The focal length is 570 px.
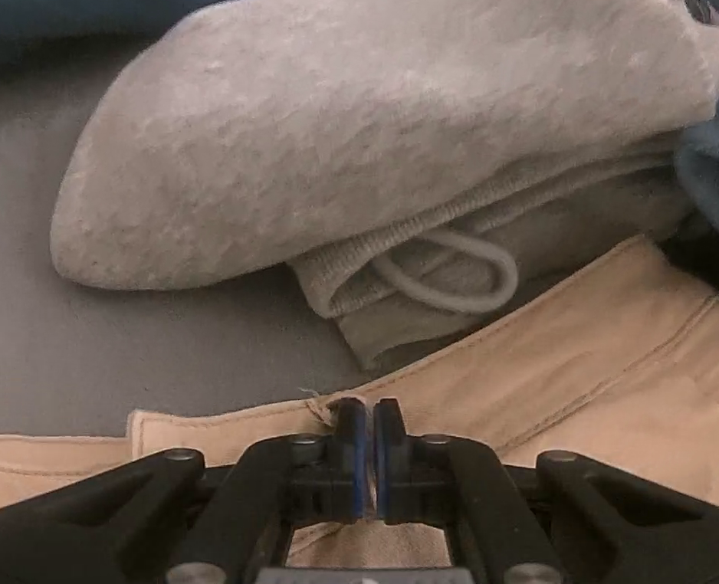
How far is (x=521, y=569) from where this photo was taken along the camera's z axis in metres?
0.060

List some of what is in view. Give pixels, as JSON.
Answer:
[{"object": "folded grey sweatshirt", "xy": [392, 96]}]

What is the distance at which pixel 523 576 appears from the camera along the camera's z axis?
5.9 cm

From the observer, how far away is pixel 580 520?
7.3 cm

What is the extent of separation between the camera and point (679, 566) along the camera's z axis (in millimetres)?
55

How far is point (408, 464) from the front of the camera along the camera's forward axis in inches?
4.03

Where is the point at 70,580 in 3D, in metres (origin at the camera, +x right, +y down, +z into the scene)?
(-0.034, 0.033, 0.054)

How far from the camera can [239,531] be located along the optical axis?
0.228 ft

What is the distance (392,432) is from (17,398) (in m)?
0.153

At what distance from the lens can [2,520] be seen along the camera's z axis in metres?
0.063

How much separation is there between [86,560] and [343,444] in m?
0.058

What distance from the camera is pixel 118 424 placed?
0.589ft

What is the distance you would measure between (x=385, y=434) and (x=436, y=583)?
54 mm

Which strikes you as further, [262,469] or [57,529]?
[262,469]

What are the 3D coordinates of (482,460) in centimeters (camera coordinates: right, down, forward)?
(2.1, 2.9, 9.4)

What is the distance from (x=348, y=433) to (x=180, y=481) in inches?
1.53
